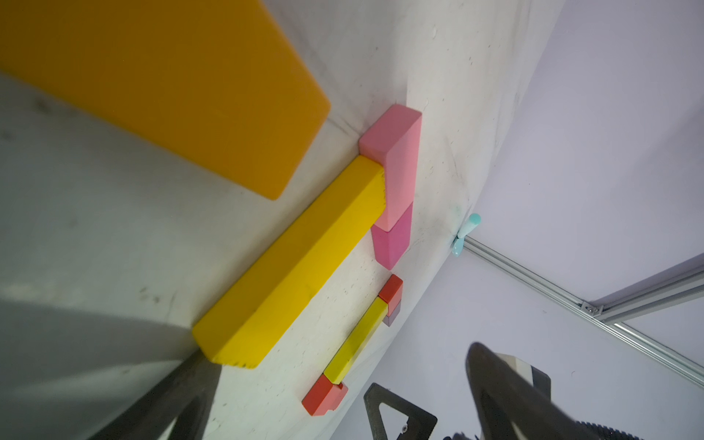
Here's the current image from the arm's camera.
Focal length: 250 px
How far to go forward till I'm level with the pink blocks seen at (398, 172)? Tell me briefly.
Around 52 millimetres to go.
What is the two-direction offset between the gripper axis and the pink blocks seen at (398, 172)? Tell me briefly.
Shift 25 millimetres to the right and 53 millimetres up.
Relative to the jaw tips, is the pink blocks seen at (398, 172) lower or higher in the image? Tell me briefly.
The pink blocks seen at (398, 172) is higher in the image.
